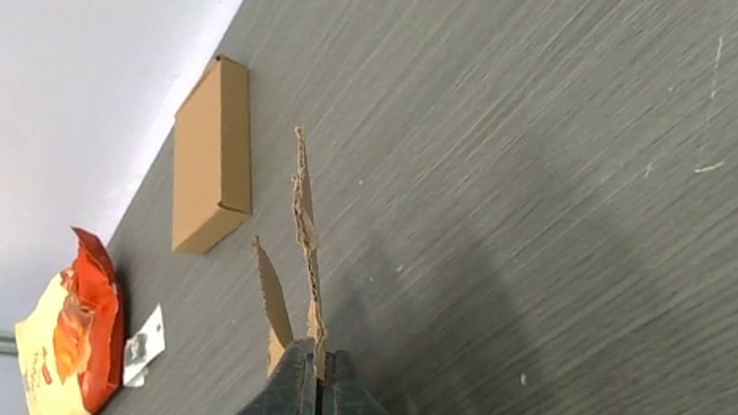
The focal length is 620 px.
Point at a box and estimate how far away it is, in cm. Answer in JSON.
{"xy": [211, 190], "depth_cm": 44.4}
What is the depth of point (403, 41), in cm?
33.3
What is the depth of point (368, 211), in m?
0.334
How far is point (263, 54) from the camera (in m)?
0.471
